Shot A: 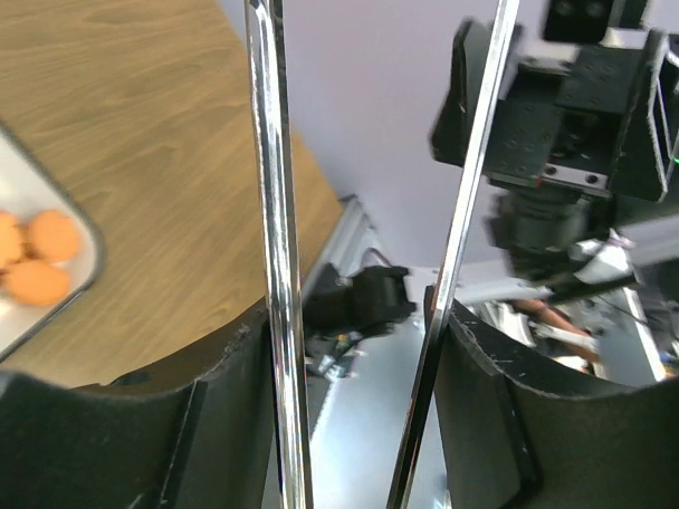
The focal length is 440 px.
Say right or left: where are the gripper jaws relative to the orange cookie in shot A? Right.
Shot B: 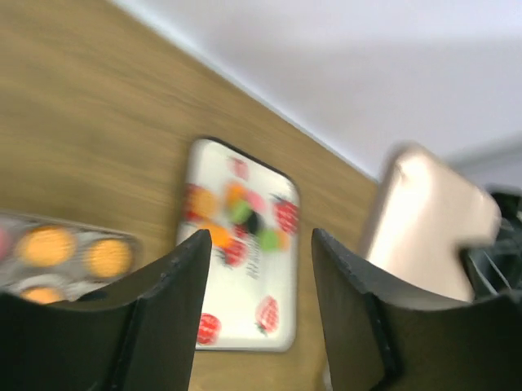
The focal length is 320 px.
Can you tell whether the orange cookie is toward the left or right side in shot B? Left.
